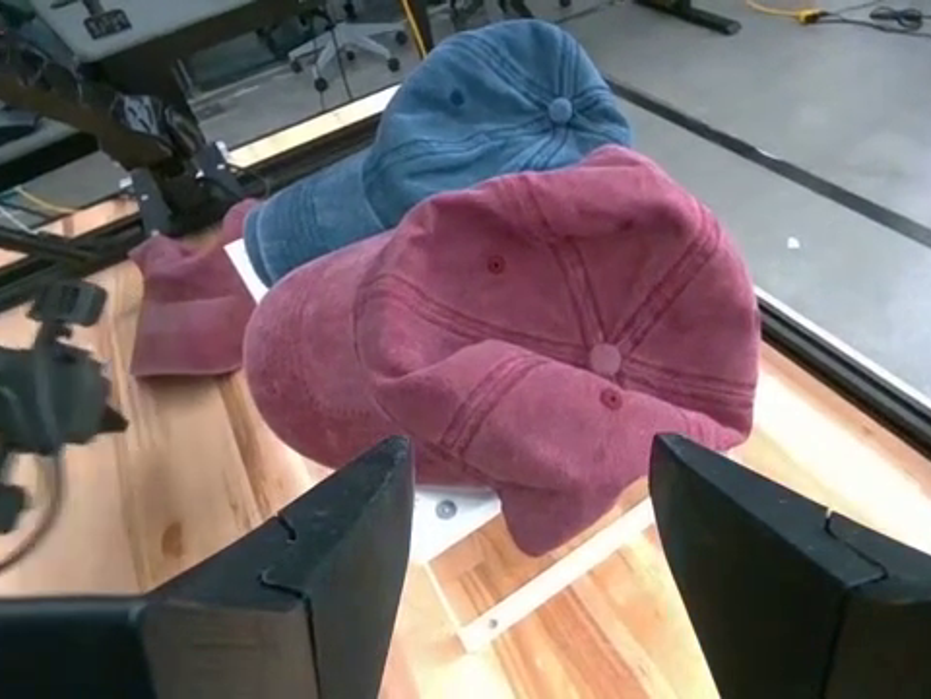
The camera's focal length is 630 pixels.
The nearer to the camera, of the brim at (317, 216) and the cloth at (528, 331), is the cloth.
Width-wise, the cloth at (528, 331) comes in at 8.5 in.
